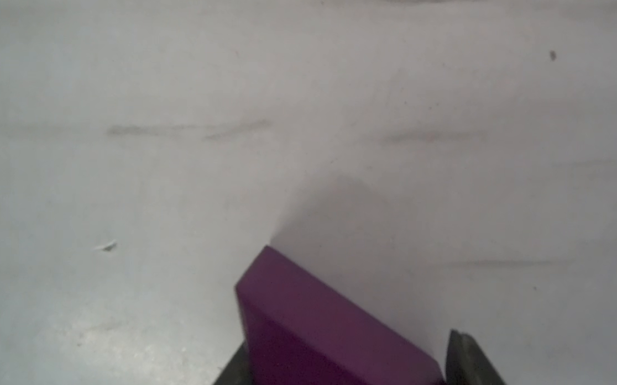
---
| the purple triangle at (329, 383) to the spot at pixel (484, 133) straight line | 6.9 centimetres |
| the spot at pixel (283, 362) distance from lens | 8.4 centimetres |
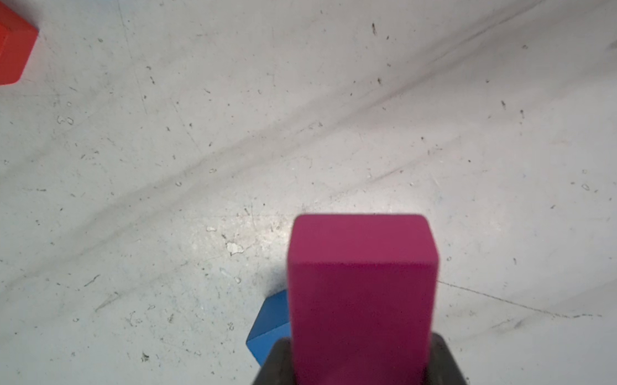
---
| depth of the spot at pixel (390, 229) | 7.4 centimetres |
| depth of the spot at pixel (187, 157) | 21.1 centimetres |
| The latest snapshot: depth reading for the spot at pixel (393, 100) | 17.8 centimetres |
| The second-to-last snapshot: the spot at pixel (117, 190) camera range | 11.4 centimetres |
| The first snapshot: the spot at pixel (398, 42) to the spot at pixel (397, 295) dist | 6.7 centimetres |
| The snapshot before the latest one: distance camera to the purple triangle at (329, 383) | 8.2 centimetres |
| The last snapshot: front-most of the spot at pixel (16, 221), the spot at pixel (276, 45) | the spot at pixel (276, 45) |
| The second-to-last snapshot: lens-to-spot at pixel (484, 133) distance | 9.7 centimetres |
